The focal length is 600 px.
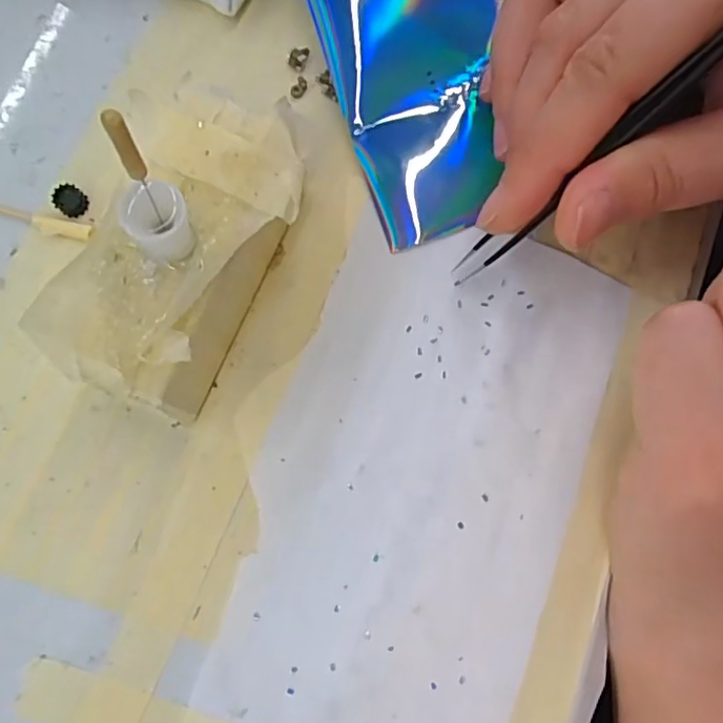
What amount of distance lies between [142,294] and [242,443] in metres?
0.050

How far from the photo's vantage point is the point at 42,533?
164 millimetres

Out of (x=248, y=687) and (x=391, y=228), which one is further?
(x=391, y=228)

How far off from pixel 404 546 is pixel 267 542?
3.8 cm

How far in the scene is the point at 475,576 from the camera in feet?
0.532

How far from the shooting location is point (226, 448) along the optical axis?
0.553 ft

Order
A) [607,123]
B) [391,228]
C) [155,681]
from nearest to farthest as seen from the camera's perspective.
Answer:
[607,123]
[155,681]
[391,228]

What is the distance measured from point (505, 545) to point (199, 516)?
85 millimetres

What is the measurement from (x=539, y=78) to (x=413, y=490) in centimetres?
11.3

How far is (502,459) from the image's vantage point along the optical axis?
16.9 cm

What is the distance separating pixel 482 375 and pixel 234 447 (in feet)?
0.244

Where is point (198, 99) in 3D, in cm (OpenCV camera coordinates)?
(-4.2, -6.8, 15.6)

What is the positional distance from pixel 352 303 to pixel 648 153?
0.282 ft

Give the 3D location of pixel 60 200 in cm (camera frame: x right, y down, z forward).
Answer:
(-8.9, -4.8, 17.9)

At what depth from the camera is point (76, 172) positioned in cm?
18.4

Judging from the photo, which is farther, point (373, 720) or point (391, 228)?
point (391, 228)

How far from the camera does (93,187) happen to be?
183 millimetres

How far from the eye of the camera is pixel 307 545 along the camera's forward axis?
16.4cm

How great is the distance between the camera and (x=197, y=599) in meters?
0.161

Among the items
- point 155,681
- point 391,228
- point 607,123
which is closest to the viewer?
point 607,123

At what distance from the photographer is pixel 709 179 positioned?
0.456ft

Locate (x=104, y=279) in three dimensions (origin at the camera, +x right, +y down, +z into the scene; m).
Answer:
(-0.062, -0.020, 0.144)

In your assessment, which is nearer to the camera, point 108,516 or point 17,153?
point 108,516
